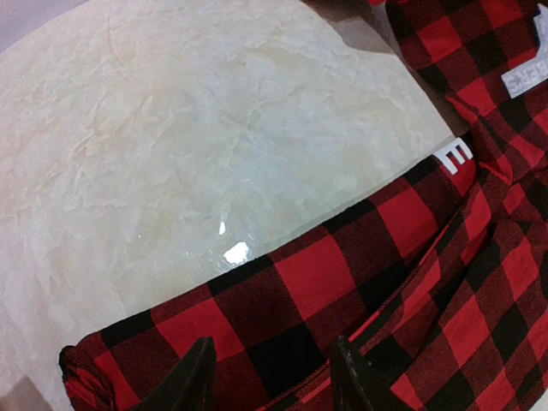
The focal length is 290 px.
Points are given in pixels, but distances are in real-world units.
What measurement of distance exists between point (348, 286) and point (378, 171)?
0.09 metres

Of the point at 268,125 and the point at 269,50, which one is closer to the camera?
the point at 268,125

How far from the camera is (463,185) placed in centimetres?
20.0

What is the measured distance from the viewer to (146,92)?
213mm

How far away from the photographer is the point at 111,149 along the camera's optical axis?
0.20 metres

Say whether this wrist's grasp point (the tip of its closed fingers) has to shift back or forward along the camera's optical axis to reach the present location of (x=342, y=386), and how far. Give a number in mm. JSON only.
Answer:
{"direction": "back", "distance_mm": 19}

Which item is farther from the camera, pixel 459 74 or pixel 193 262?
pixel 459 74

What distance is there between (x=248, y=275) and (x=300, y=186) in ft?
0.24

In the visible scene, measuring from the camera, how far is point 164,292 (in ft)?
0.57

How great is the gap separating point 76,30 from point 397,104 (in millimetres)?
342

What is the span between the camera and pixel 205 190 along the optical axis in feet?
0.64

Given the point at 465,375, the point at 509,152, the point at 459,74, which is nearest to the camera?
the point at 465,375

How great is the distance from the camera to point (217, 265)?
0.18 metres

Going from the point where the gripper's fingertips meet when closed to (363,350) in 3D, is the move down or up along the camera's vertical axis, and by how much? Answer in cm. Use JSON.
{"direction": "down", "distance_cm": 3.3}

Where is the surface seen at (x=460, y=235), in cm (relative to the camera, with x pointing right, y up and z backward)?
(13.1, -2.3, -17.2)

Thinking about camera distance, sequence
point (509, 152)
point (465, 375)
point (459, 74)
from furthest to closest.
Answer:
point (459, 74), point (509, 152), point (465, 375)

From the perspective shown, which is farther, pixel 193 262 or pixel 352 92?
pixel 352 92

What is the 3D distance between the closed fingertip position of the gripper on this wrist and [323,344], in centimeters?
8.1

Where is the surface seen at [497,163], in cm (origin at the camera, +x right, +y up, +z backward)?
(18.7, 3.1, -19.0)

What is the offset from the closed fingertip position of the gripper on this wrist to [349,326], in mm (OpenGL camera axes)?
(48, -25, -72)

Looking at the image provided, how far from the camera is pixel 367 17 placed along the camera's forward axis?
262mm

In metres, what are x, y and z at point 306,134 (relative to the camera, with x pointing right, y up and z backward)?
(0.026, 0.049, -0.212)

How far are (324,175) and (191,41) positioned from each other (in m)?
0.17

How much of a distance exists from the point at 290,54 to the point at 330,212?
0.14 meters

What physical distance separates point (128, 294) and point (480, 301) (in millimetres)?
252

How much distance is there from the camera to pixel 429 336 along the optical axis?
0.538 feet

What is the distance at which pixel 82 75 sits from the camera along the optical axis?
21.5 cm
